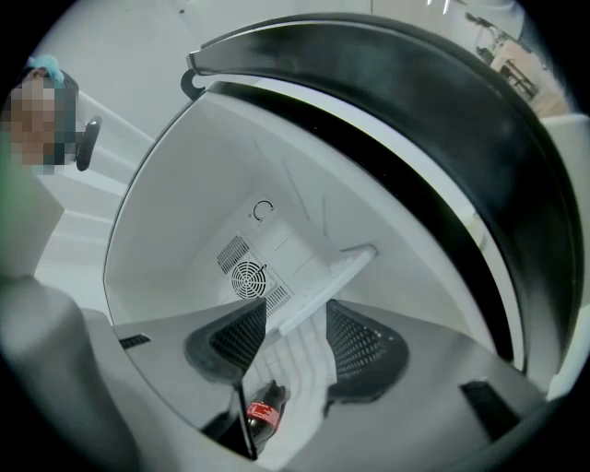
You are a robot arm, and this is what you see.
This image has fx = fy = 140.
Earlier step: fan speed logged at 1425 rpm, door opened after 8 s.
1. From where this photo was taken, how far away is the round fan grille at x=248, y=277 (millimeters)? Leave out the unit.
270
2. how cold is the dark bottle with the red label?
Can't tell its temperature from a photo.
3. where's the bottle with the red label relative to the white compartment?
Inside it, at the bottom
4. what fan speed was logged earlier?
1425 rpm
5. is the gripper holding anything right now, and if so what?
No, nothing between the fingers
